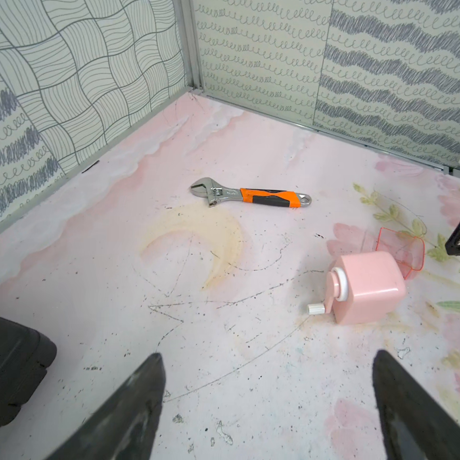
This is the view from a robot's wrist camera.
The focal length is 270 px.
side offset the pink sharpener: right 10.2 cm
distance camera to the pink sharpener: 28.3 cm
